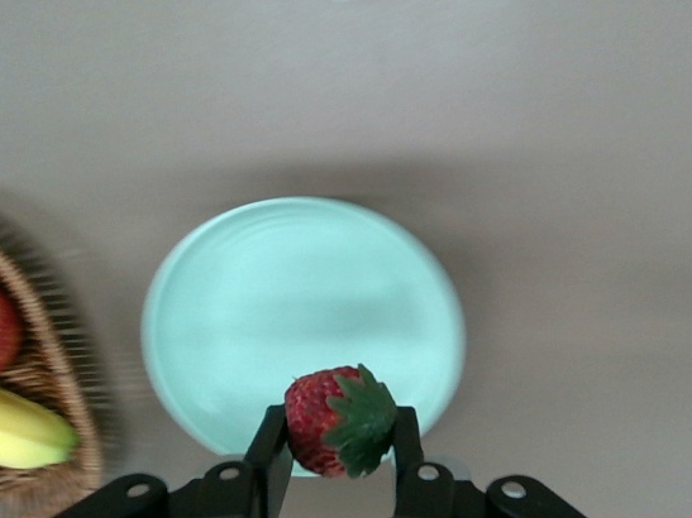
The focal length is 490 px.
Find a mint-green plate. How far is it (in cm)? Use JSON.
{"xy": [286, 288], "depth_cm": 32.2}
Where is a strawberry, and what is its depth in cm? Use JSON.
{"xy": [339, 411], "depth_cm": 13.9}
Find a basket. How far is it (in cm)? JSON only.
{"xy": [53, 370], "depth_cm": 32.2}
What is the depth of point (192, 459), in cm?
36.7
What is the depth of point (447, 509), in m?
0.101
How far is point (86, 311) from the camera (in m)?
0.329
